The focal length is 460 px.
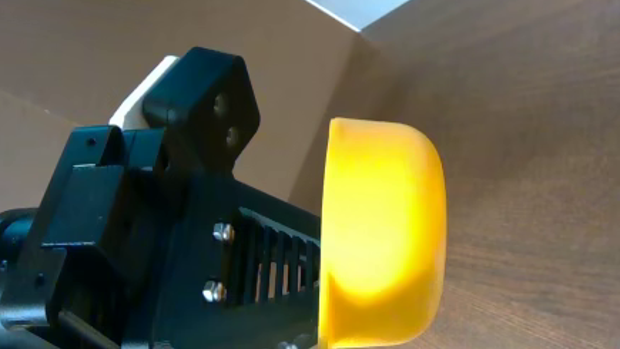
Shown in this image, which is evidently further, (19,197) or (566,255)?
(19,197)

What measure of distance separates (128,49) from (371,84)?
0.427 meters

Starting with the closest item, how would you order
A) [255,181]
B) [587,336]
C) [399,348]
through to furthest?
1. [587,336]
2. [399,348]
3. [255,181]

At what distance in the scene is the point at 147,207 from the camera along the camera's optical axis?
145mm

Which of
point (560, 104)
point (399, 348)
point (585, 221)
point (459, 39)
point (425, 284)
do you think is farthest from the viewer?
point (459, 39)

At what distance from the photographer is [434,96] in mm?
582

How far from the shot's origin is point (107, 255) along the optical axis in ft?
0.402

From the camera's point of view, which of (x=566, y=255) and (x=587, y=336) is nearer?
(x=587, y=336)

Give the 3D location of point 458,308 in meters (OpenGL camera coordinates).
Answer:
(0.127, -0.115, -0.384)

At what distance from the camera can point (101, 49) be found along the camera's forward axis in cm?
82.2

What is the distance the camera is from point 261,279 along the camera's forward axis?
0.507 ft

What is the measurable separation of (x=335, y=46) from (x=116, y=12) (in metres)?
0.411

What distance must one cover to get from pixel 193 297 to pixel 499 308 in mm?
284

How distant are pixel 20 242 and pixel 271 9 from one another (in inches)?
33.40

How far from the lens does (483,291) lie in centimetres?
36.7

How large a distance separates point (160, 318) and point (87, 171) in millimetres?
46

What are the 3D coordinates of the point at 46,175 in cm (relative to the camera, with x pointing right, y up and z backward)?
(-43.7, -0.3, -78.7)

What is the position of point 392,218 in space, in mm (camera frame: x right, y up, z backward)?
(18, -9, -97)

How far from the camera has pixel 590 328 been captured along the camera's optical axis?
274 mm

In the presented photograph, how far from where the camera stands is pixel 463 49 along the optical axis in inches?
22.29

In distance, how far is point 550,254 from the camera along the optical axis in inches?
12.80

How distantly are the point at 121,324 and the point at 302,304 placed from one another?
0.052 meters

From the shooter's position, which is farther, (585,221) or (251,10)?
(251,10)
